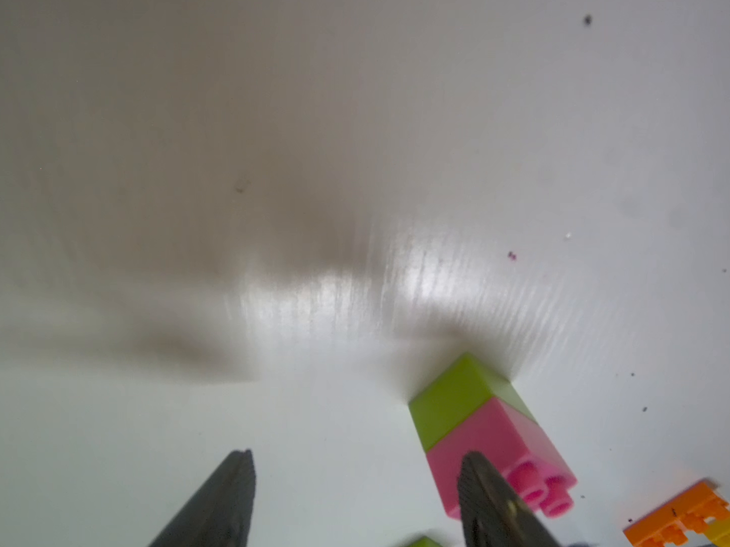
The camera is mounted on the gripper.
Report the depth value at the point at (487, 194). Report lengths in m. 0.092 m
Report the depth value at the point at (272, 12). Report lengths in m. 0.065 m
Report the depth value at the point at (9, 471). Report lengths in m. 0.106 m
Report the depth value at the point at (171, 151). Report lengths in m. 0.072 m
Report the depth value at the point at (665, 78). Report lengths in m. 0.086 m
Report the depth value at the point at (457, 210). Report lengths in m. 0.093 m
